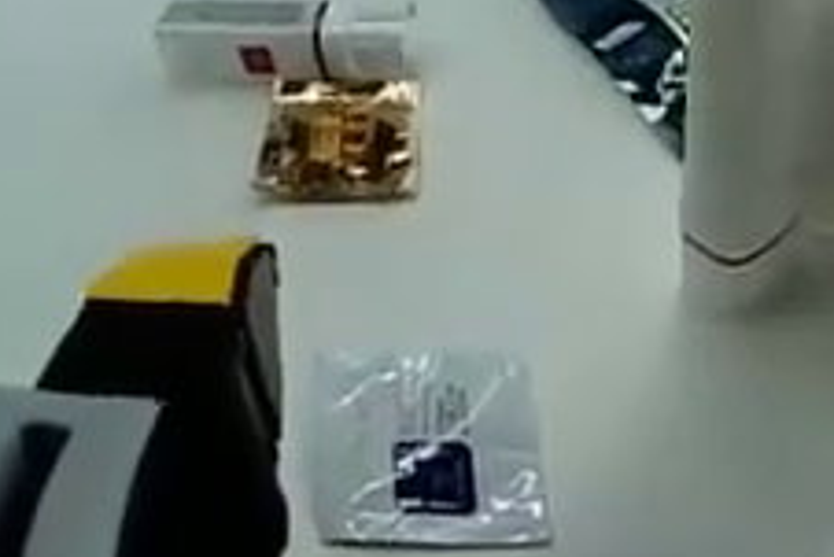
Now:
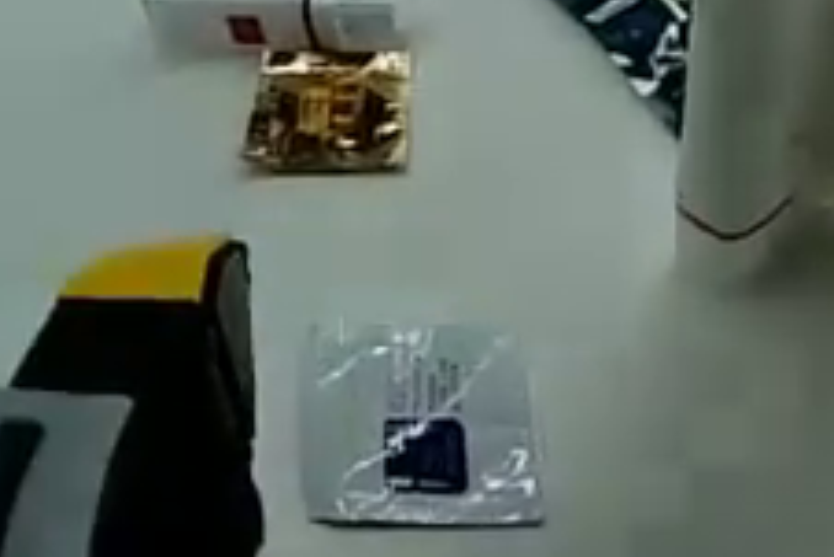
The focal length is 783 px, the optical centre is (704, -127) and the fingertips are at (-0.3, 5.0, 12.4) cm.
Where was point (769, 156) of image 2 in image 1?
[771, 184]
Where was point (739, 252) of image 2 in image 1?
[743, 278]
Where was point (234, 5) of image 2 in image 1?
[245, 35]
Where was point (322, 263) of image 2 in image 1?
[333, 290]
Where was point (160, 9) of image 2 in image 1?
[172, 39]
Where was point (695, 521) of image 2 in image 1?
[699, 540]
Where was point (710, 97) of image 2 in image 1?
[710, 127]
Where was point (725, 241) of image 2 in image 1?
[728, 267]
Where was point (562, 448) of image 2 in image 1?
[569, 470]
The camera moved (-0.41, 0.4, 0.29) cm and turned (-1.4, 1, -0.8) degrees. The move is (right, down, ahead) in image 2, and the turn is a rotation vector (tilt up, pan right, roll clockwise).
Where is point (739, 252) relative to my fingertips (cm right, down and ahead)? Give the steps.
Same point in image 1: (743, 278)
Lens distortion: large, but it has little effect on this depth
With the camera's turn undone = (743, 278) rotated by (1.4, -1, 0.8) degrees = (723, 254)
Parallax in x = 723 − 739 = -16 px
Pixels from centre = 723 − 704 = 19 px
Depth = (focal length × move right − pixels from centre × move ahead) ÷ parallax = (783 × (-0.41) − 19 × 0.29) ÷ (-16) = (-321.03 − 5.51) ÷ (-16) = -326.54 ÷ (-16) = 20.4 cm
Right of the camera ≈ 1.0 cm
Down from the camera ≈ 10.8 cm
Offset = (right, down, depth) − fingertips = (1.0, 10.8, 20.4) − (-0.3, 5.0, 12.4) = (1.3, 5.8, 8.0) cm
Is that point where the fingertips would close? no
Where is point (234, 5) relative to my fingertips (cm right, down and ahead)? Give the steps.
Same point in image 1: (245, 35)
Lens distortion: too large to triangulate
Depth by eye ≈ 27.4 cm
Right of the camera ≈ -19.1 cm
Down from the camera ≈ 5.4 cm
Offset = (right, down, depth) − fingertips = (-19.1, 5.4, 27.4) − (-0.3, 5.0, 12.4) = (-18.8, 0.4, 15.0) cm
Is that point where the fingertips would close? no
